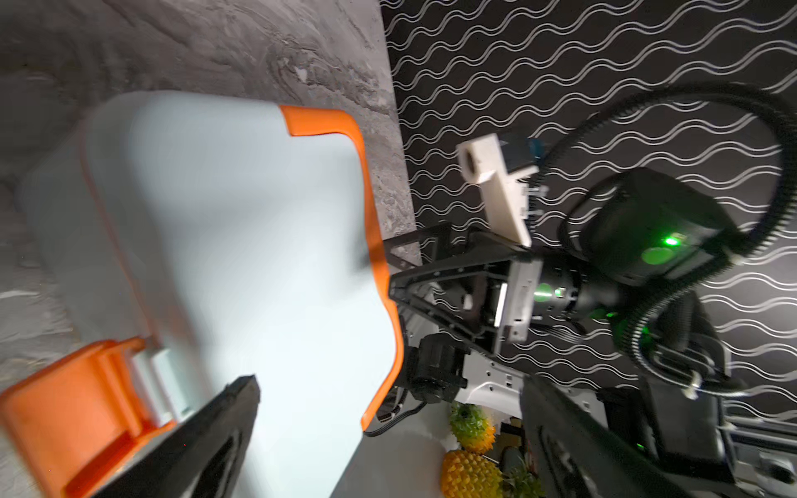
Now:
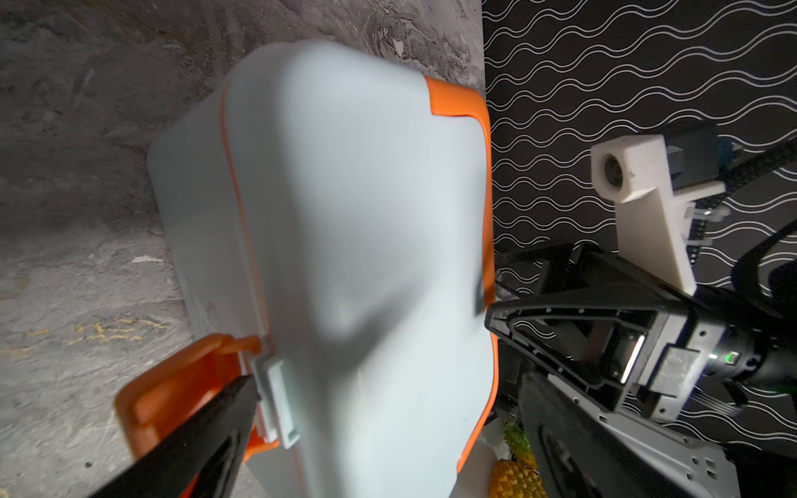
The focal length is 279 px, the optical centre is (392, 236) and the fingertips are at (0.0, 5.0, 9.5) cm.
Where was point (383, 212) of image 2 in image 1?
[245, 219]
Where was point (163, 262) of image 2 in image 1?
[38, 295]
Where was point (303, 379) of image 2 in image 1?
[188, 361]
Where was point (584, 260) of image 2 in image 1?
[473, 234]
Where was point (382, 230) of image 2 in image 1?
[245, 233]
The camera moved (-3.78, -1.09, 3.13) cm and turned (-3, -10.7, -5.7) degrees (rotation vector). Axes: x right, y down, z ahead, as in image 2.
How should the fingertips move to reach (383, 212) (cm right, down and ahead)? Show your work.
Match in image 1: (245, 219)
Lens distortion: small
Corrected for the turn = (245, 219) rotated by (3, 10.7, 5.7) degrees = (308, 195)
Shift in x = 308 - 383 = -75 px
Pixels from centre = 308 - 392 = -84 px
Depth = (focal length * move right - pixels from centre * move ahead) / shift = (279 * (-3.78) - (-84) * 3.13) / (-75) = (-1054.62 - (-262.92)) / (-75) = -791.7 / (-75) = 10.6 cm
Right of the camera = (x - centre x) * depth / focal length = (383 - 392) * 10.6 / 279 = -0.3 cm
Down from the camera = (y - centre y) * depth / focal length = (212 - 236) * 10.6 / 279 = -0.9 cm
From the fingertips = (right, down, depth) - fingertips = (-0.3, -0.9, 10.6) - (0.0, 5.0, 9.5) = (-0.3, -5.9, 1.1) cm
Would the fingertips close on that exact spot? no
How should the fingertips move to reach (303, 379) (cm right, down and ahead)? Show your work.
Match in image 1: (188, 361)
Lens distortion: small
Corrected for the turn = (188, 361) rotated by (3, 10.7, 5.7) degrees = (253, 316)
Shift in y = 316 - 379 = -63 px
Pixels from centre = 316 - 236 = 80 px
Depth = (focal length * move down - pixels from centre * move ahead) / shift = (279 * (-1.09) - 80 * 3.13) / (-63) = (-304.11 - 250.4) / (-63) = -554.51 / (-63) = 8.8 cm
Right of the camera ≈ -2.8 cm
Down from the camera ≈ 4.2 cm
From the fingertips = (right, down, depth) - fingertips = (-2.8, 4.2, 8.8) - (0.0, 5.0, 9.5) = (-2.8, -0.8, -0.7) cm
Would the fingertips close on that exact spot? maybe
